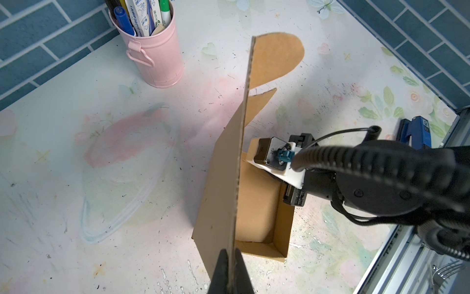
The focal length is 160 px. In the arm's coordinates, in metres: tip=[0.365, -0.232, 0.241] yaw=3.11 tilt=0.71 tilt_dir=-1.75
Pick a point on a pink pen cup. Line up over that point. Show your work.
Pink pen cup: at (154, 51)
Spot straight below the gripper: (211, 219)
Offset right in the image ≈ -0.103 m
Offset up in the image ≈ 0.254 m
Image right, in the arm's axes = (cos(yaw), sin(yaw)) = (cos(3.11), sin(3.11)) = (-1.000, 0.032)
Image up, in the arm's axes = (-sin(yaw), cos(yaw)) = (-0.032, -1.000)
Move = offset right * image right + offset up * image up = -0.103 * (-1.000, 0.032) + 0.254 * (-0.032, -1.000) = (0.095, -0.257) m
Target = tip + move = (0.365, -0.232) + (0.095, -0.257) = (0.460, -0.489) m
Length of the move = sqrt(0.095^2 + (-0.257)^2) = 0.274 m
Lined up to begin with (within 0.02 m)? 0.274 >= 0.02, so no
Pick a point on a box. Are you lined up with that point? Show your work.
Box: at (243, 219)
Spot straight below the gripper: (211, 219)
Offset right in the image ≈ 0.063 m
Offset up in the image ≈ -0.002 m
Image right, in the arm's axes = (cos(yaw), sin(yaw)) = (cos(3.11), sin(3.11)) = (-1.000, 0.032)
Image up, in the arm's axes = (-sin(yaw), cos(yaw)) = (-0.032, -1.000)
Move = offset right * image right + offset up * image up = 0.063 * (-1.000, 0.032) + (-0.002) * (-0.032, -1.000) = (-0.063, 0.004) m
Target = tip + move = (0.365, -0.232) + (-0.063, 0.004) = (0.302, -0.228) m
Length of the move = sqrt((-0.063)^2 + 0.004^2) = 0.063 m
Lined up (within 0.02 m)? 0.063 >= 0.02, so no
